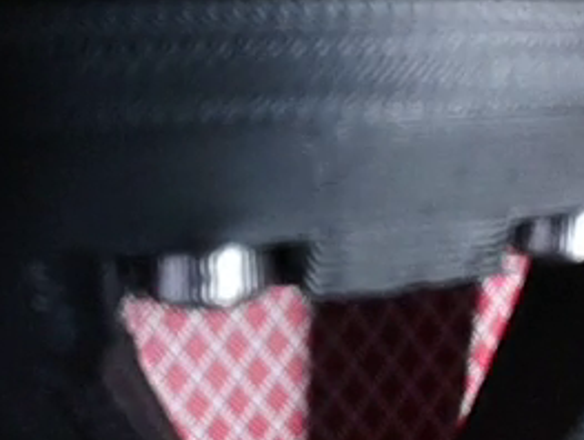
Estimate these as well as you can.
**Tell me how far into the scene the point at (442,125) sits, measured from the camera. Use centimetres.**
4.2

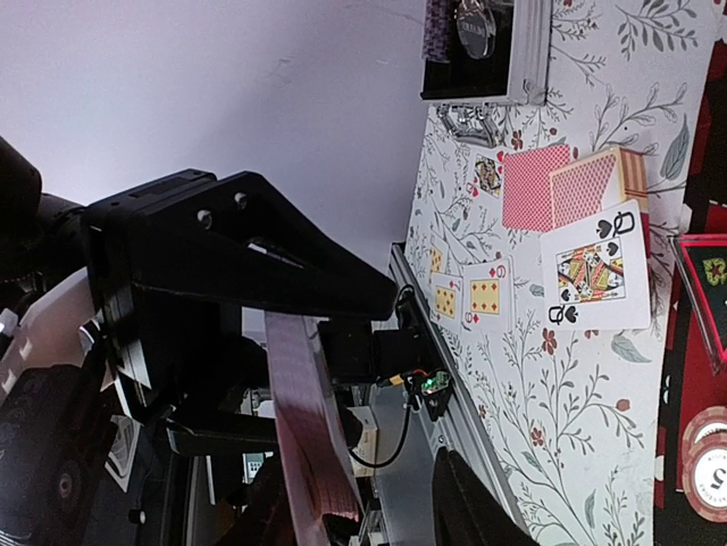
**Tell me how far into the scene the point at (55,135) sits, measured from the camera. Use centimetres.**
45.2

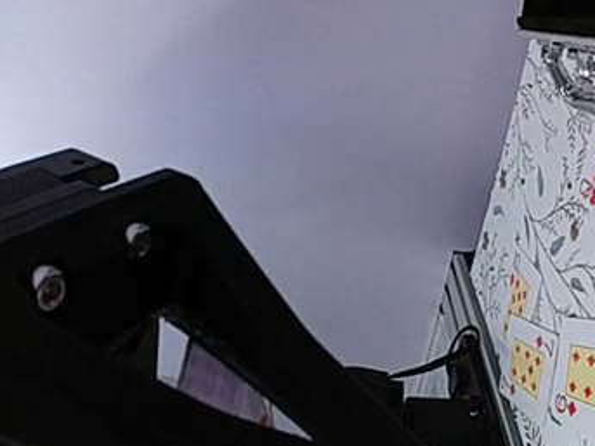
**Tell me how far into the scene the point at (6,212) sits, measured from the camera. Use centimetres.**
9.3

